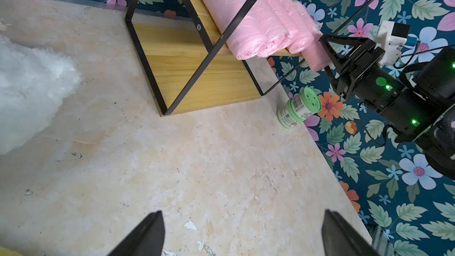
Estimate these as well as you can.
Query: Is the outermost pink roll at (304,38) left or right of the gripper, and by how much?
A) right: 0.105 metres
B) left: 0.105 metres
Result: A
Query: Along the tool's pointing axis, how far past the tip is the outermost pink roll at (304,38)?
A) 0.235 metres
B) 0.333 metres
Result: B
